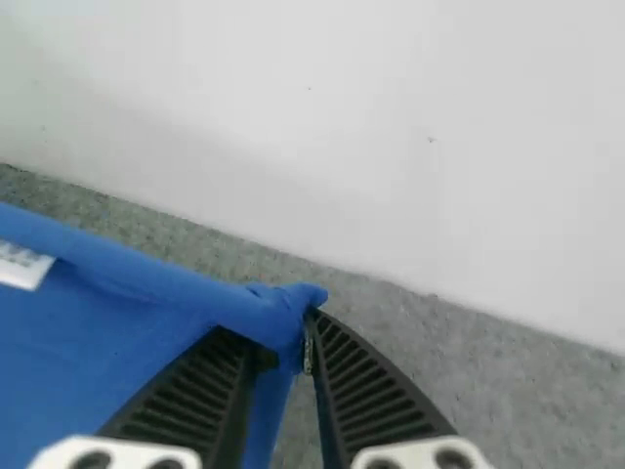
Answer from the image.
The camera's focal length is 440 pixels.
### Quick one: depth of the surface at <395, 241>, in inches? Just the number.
13.3

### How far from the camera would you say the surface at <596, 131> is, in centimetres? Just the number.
25.5

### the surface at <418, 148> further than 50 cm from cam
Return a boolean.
False

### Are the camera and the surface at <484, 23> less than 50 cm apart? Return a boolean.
True

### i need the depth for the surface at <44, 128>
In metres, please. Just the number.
0.296

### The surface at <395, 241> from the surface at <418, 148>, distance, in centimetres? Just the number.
8.6

